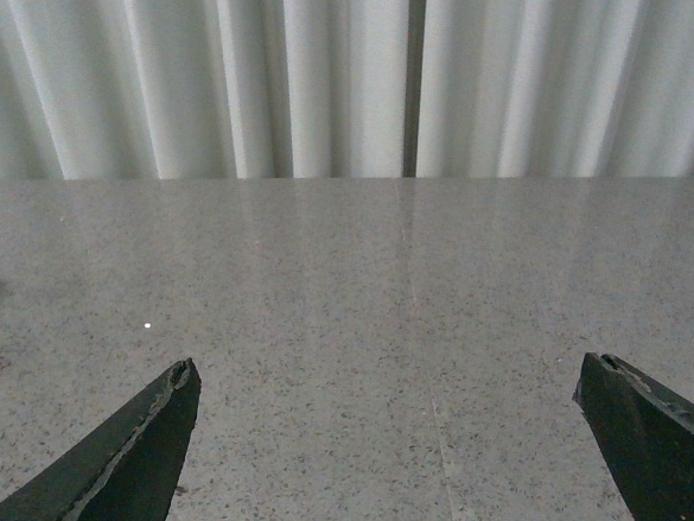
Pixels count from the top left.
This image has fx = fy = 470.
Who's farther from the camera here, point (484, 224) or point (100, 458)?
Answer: point (484, 224)
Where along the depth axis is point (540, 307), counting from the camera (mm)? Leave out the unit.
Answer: 397
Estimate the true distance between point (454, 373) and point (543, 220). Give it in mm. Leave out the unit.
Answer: 292
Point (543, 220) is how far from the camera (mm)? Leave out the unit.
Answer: 546
